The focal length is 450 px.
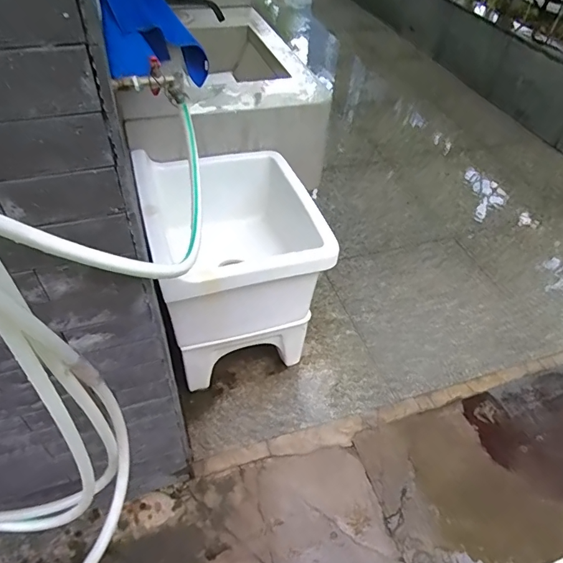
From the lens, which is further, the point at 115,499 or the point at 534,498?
the point at 534,498

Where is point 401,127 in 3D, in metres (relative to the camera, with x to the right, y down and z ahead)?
(0.636, -0.815, 2.391)

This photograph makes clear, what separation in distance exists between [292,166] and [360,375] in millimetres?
671

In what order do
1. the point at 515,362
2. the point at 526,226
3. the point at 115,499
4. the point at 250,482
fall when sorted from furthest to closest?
the point at 526,226 > the point at 515,362 > the point at 250,482 > the point at 115,499

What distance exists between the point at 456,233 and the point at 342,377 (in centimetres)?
84.4

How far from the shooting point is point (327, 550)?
1048mm

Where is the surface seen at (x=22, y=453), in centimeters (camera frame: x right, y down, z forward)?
(-47.0, 31.2, 82.2)

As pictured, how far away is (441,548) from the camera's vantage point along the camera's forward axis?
107.9 cm

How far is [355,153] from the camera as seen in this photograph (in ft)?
6.880

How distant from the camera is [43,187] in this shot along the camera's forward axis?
1.564 feet

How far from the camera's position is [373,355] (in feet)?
4.618

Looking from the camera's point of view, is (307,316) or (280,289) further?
(307,316)

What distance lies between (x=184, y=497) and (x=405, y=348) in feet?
2.531

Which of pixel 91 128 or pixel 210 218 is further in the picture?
pixel 210 218

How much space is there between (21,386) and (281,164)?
0.896 meters

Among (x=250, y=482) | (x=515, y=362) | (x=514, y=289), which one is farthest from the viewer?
(x=514, y=289)

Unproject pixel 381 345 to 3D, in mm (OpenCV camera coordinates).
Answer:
(318, 203, 1436)

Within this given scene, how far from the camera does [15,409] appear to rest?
2.369 ft

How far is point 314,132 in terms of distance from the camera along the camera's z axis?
134.5cm

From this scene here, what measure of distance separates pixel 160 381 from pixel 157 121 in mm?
703

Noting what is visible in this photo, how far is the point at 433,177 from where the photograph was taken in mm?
2077

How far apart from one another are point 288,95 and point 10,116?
0.968 meters

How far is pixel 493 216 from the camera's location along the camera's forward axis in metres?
1.909
